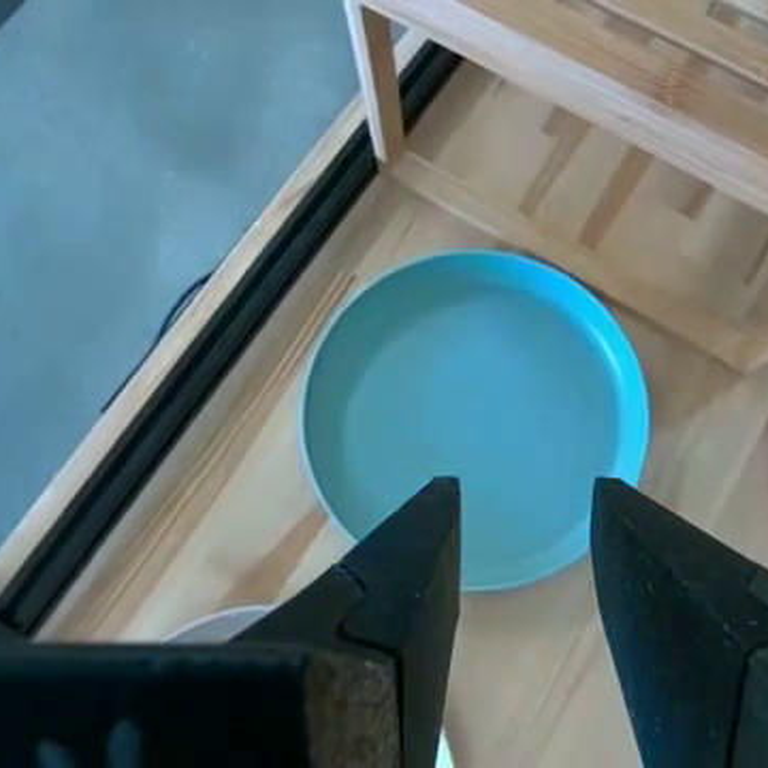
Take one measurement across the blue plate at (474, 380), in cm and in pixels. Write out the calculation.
Actual size: about 18.6 cm
Edge pixels: (320, 342), (631, 483)
Size in the image = sqrt((631 - 320)^2 + (483 - 342)^2) = 341 px
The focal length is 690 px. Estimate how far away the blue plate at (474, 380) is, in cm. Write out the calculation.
Distance from the camera = focal length * actual size / size in the image = 690 * 18.6 / 341 = 37.6 cm
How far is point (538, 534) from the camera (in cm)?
37.1
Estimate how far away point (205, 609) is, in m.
0.363
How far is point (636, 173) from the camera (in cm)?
43.5
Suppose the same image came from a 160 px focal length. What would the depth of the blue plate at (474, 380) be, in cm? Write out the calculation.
Distance from the camera = focal length * actual size / size in the image = 160 * 18.6 / 341 = 8.7 cm
